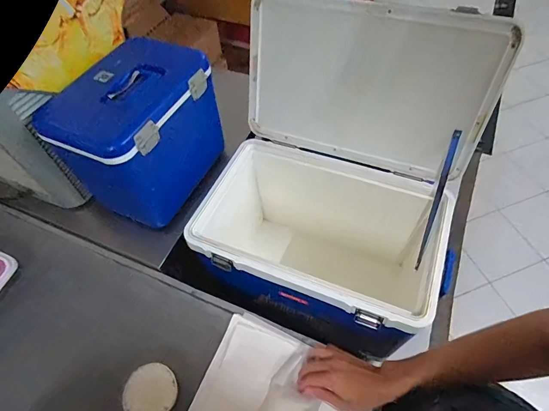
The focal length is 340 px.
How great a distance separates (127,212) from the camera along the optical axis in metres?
0.78

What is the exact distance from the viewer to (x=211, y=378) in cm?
65.1

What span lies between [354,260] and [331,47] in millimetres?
586

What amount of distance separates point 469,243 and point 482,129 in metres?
1.10

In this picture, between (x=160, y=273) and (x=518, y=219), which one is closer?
(x=160, y=273)

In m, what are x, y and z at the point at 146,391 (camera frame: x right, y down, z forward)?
(-0.215, 0.313, 0.579)

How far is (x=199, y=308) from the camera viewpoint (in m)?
0.71

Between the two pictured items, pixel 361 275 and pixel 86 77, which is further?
pixel 361 275

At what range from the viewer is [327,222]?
94.8 cm

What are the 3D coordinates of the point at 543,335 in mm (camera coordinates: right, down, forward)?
(331, 160, 423)

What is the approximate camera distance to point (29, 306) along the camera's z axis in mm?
720

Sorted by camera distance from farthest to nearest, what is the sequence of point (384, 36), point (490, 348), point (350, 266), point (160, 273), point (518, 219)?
point (518, 219), point (350, 266), point (160, 273), point (384, 36), point (490, 348)

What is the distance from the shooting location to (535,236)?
1.59 metres

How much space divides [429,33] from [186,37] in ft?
5.26

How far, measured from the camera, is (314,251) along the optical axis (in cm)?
105.5

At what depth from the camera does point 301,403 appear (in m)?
0.57

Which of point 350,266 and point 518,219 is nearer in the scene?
point 350,266

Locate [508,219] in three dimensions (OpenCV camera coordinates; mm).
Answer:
(1118, 67, 1648)

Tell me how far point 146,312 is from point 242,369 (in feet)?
0.76

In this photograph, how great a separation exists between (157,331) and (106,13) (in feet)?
2.20

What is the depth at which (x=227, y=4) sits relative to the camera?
5.767 ft

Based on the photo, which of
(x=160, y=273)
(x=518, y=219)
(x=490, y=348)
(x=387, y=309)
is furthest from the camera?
(x=518, y=219)

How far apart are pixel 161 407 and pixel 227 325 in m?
0.18
